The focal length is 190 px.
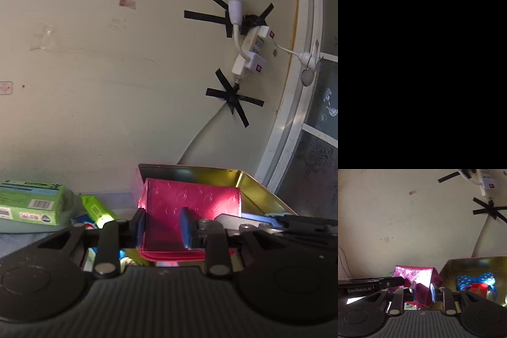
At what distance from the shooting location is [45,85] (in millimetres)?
250

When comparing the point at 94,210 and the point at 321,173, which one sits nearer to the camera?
the point at 94,210

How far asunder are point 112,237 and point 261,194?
17.13 inches

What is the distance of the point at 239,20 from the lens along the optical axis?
10.61 inches

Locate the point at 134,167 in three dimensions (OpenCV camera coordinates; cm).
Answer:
(-7.3, -0.2, 40.9)

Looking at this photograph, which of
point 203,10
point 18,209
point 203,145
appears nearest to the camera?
point 18,209

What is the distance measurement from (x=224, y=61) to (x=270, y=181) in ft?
1.483

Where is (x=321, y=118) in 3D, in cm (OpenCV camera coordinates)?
(49.6, -16.1, 46.6)

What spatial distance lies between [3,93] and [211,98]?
1.382 feet

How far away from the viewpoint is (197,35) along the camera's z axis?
325mm

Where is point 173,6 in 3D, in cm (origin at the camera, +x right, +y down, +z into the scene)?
(1.2, -30.7, 27.3)

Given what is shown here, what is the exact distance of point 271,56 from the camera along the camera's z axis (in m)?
0.439

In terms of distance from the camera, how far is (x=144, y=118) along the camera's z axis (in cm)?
36.5

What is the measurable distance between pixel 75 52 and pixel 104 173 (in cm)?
24.2

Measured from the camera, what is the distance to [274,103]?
0.532 meters

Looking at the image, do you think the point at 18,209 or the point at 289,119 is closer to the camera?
the point at 18,209

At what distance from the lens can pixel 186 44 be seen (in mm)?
325

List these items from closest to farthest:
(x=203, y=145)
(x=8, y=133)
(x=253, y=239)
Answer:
(x=253, y=239) → (x=8, y=133) → (x=203, y=145)

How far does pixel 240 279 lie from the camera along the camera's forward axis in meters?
0.055

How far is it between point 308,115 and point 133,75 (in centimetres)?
56.5

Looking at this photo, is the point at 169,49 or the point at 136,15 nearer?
the point at 136,15

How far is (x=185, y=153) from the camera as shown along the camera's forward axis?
0.455 m

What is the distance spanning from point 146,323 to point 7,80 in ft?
1.180
